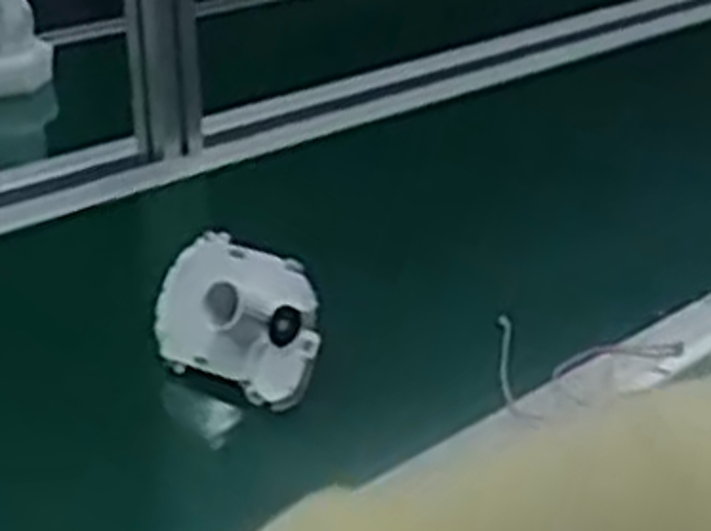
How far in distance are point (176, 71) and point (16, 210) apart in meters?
0.16

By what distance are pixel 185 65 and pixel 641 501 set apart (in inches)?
27.54

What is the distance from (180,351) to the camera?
652 millimetres

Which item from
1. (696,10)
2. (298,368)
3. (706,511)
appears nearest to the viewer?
(706,511)

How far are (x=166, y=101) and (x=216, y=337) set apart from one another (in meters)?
0.37

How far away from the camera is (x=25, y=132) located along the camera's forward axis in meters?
1.20

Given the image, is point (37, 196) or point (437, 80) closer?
point (37, 196)

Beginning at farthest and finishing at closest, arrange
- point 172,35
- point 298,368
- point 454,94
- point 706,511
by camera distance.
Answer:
point 454,94
point 172,35
point 298,368
point 706,511

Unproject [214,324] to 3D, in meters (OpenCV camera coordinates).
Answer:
(-0.069, 0.029, 0.625)

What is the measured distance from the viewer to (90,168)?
98.0 cm

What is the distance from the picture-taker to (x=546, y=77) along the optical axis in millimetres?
1321

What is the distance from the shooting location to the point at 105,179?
97.7cm

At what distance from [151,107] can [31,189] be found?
0.365ft

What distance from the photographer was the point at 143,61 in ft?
3.13

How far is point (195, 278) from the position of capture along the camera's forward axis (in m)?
0.64

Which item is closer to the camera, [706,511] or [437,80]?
[706,511]

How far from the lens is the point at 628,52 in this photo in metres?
1.44

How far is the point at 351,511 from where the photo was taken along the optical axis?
0.28m

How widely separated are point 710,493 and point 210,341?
0.37 m

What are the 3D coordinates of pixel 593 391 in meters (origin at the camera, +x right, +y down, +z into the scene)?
(0.113, 0.060, 0.632)

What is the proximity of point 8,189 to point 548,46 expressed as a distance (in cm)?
64.1

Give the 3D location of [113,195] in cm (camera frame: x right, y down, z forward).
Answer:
(-18.4, -5.3, 96.8)

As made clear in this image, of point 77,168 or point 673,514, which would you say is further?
point 77,168
